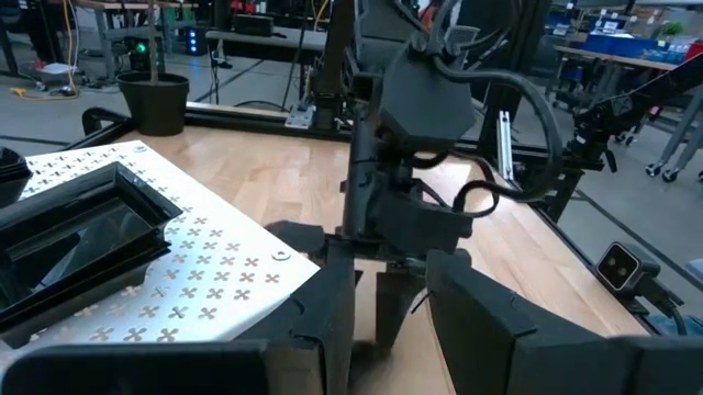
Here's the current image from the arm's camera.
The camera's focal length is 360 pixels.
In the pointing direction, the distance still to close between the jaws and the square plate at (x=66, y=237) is 3.2 cm.
